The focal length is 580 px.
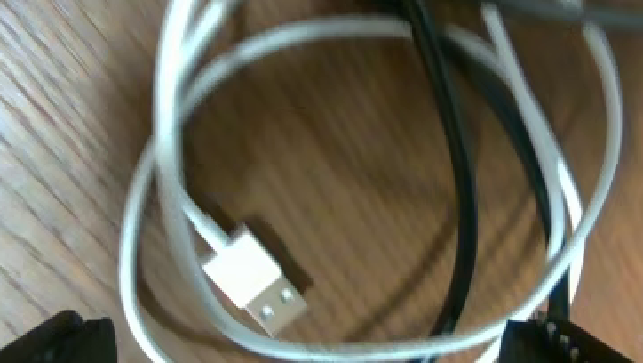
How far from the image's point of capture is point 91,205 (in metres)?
0.125

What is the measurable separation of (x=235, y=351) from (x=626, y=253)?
0.118m

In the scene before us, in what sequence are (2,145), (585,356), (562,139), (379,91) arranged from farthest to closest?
(562,139)
(379,91)
(2,145)
(585,356)

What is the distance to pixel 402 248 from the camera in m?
0.151

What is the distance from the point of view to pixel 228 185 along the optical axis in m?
0.132

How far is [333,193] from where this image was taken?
5.54 inches

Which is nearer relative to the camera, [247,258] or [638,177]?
[247,258]

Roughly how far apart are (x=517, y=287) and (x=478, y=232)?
2.3 cm

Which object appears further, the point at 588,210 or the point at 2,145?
the point at 588,210

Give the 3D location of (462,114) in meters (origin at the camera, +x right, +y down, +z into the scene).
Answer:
(0.035, -0.017, 0.144)

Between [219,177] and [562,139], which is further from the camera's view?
[562,139]

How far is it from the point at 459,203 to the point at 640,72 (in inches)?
2.50

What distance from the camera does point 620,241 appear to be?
17.3 cm

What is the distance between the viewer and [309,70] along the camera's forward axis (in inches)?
5.10

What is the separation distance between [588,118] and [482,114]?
3.3 centimetres

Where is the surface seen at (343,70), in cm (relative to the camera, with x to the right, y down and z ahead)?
(0.5, -2.6, 13.2)

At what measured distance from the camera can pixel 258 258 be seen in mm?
138

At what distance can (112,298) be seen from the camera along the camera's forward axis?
13.3cm

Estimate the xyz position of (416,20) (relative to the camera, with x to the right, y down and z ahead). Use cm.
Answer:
(2.2, -3.7, 13.0)

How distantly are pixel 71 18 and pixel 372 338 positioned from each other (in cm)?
10.8

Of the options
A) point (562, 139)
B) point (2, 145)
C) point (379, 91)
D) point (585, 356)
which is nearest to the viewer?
point (585, 356)

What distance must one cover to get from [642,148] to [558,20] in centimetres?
4.9

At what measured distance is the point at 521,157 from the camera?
0.498 feet
